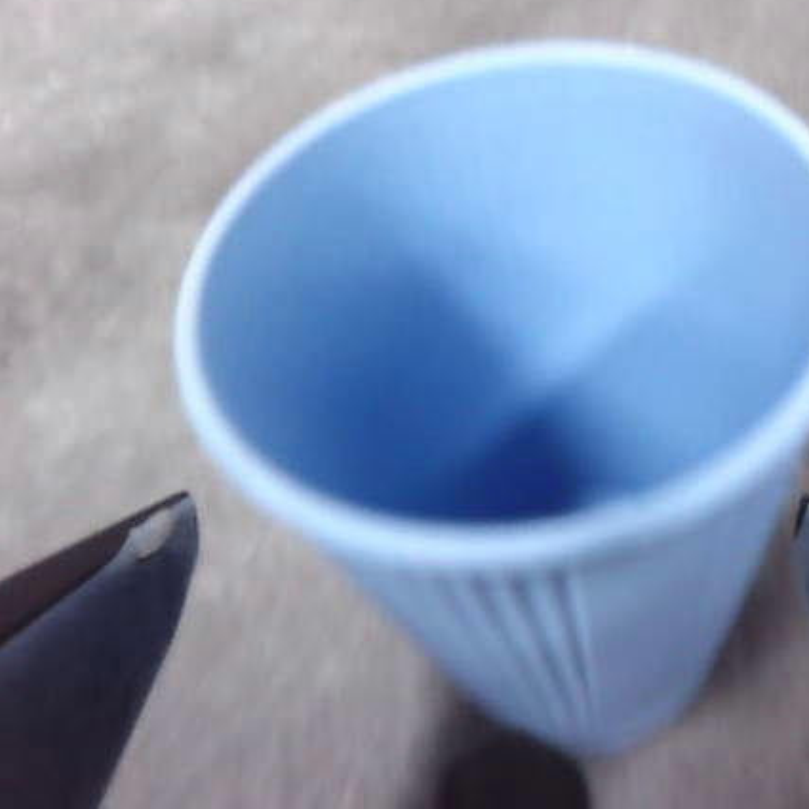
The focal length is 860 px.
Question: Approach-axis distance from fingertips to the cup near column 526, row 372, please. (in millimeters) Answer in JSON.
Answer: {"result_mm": 34}

